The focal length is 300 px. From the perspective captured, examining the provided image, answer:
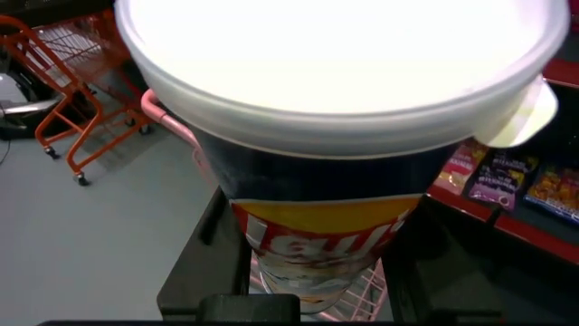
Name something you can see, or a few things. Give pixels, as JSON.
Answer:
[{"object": "chip can", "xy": [327, 213]}]

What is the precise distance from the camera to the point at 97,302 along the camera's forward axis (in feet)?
3.956

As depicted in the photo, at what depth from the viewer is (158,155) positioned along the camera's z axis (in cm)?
177.8

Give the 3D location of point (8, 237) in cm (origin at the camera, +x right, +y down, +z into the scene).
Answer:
(-143.6, 36.2, 148.3)

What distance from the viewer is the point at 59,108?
1.790 meters

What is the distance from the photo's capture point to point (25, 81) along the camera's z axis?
1.864 metres

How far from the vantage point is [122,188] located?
1.634 metres

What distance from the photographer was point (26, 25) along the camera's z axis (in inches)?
50.89

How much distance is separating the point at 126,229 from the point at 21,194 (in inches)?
31.99

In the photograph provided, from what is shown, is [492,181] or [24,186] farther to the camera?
[24,186]

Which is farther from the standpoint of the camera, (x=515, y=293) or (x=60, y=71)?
(x=60, y=71)

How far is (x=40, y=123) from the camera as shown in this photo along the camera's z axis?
1776 millimetres

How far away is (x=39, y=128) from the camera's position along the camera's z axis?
1.779 m

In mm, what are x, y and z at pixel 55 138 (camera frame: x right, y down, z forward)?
(-1489, -180, 1843)

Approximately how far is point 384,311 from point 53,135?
222.4 cm

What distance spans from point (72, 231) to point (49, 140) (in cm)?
73.7

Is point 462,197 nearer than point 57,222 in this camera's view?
Yes

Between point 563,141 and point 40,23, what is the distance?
206.5cm
